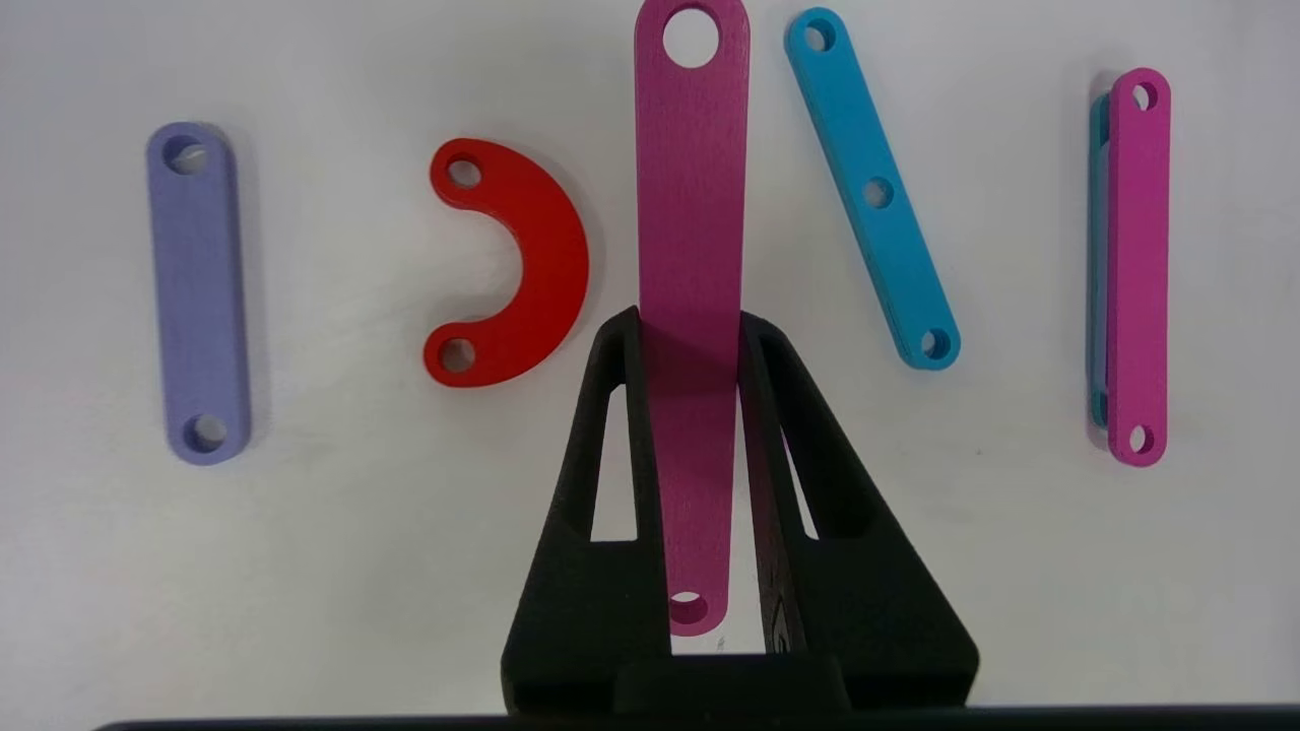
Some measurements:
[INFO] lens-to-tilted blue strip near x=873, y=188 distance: 21 cm
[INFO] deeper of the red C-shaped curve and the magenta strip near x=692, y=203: the red C-shaped curve
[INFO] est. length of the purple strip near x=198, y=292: 9 cm
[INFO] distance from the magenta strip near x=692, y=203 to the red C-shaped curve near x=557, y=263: 8 cm
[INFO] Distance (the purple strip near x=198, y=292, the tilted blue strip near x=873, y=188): 19 cm
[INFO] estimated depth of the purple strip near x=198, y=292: 17 cm
